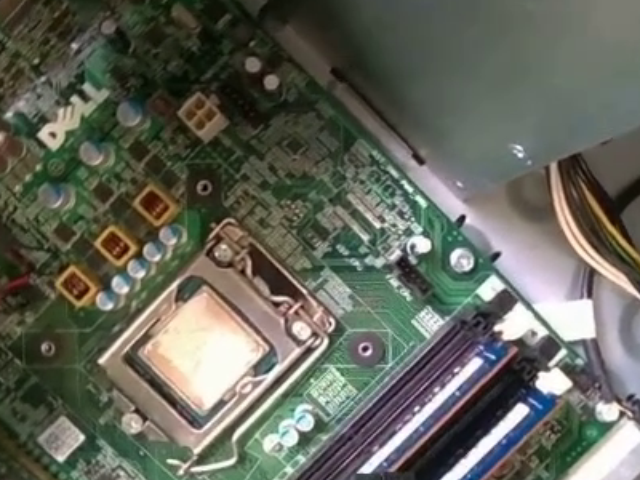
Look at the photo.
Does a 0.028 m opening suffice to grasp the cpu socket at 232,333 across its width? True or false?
False.
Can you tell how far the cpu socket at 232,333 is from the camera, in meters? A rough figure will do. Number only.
0.21
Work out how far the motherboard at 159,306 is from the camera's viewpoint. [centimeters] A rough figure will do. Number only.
21
